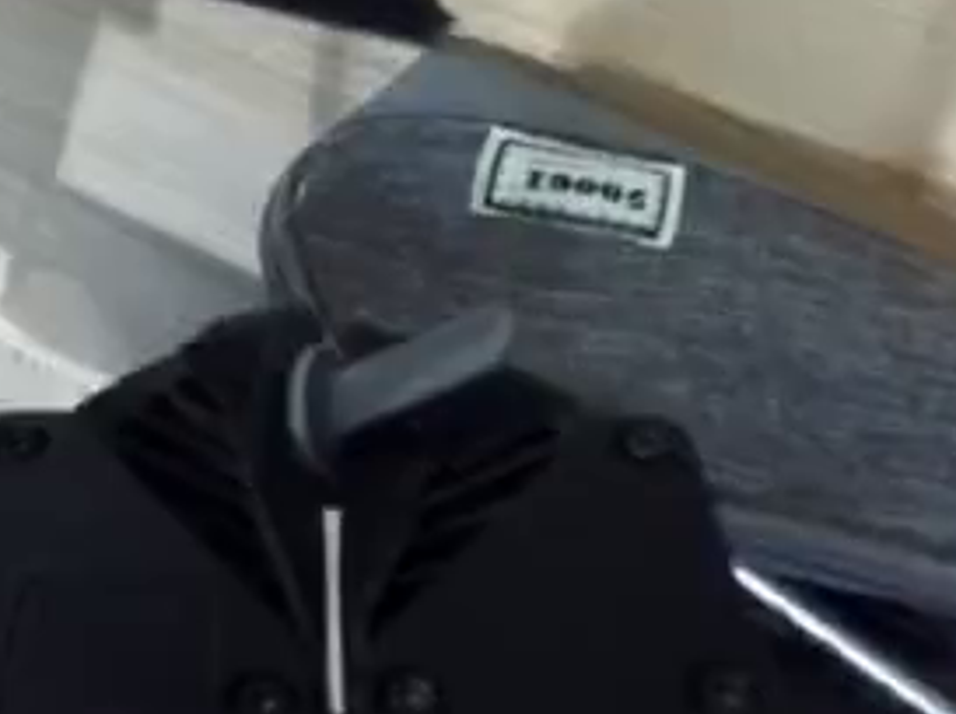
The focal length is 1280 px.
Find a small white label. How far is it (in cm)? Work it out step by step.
Location: (544, 180)
Opposite edges: (477, 168), (680, 209)
Size in the image = √((680 - 477)² + (209 - 168)²) = 207 px
Actual size ≈ 3.7 cm
Depth = focal length × actual size / size in the image = 1280 × 3.7 / 207 = 22.9 cm
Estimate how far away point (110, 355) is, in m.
0.332
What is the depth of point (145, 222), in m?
0.317
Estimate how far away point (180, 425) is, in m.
0.148
